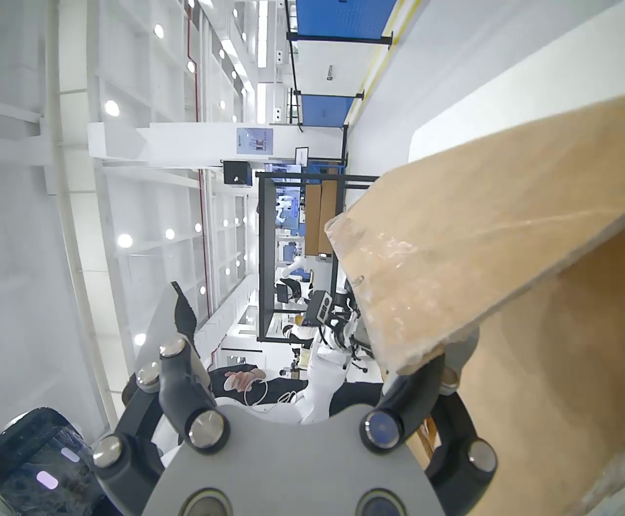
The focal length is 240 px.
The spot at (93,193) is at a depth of 303.6 centimetres.
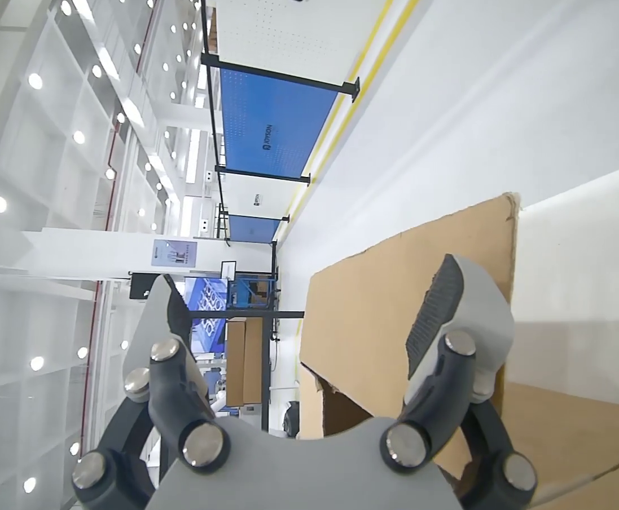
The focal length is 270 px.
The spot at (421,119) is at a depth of 138.2 centimetres.
